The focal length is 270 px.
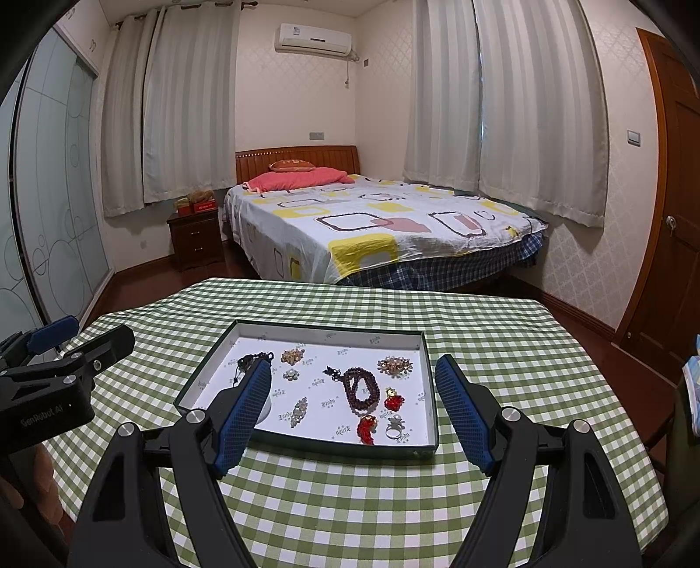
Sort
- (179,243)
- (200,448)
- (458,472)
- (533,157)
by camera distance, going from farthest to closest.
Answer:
(179,243), (533,157), (458,472), (200,448)

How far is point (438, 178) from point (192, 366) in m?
2.026

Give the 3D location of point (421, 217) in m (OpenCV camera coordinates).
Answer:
(0.274, -0.303, 1.034)

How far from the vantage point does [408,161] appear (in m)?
2.103

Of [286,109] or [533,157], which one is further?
[286,109]

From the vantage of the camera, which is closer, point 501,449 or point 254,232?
point 501,449

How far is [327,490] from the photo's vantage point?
8.76 inches

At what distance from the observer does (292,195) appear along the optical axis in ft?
5.464

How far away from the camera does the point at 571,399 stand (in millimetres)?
289

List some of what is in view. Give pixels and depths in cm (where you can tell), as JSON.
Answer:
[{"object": "dark bead bracelet", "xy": [250, 360]}, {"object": "dark red bead necklace", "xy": [360, 389]}, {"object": "pearl flower", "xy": [289, 373], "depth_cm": 37.4}, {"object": "shallow dark-rimmed box tray", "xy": [430, 384]}, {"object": "silver ring", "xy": [394, 427]}, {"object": "rhinestone brooch", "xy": [299, 412], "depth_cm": 31.7}]

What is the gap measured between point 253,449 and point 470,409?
0.281 metres

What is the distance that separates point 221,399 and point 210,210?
90.02 inches

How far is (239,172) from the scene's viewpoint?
2.199 meters

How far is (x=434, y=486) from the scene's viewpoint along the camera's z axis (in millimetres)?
220

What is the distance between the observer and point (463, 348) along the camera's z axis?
42.9 cm

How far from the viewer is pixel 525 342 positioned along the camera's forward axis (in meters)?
0.427

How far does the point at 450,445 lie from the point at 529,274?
167.1 centimetres

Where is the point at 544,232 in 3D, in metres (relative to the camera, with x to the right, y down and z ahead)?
(1.193, -0.371, 1.329)
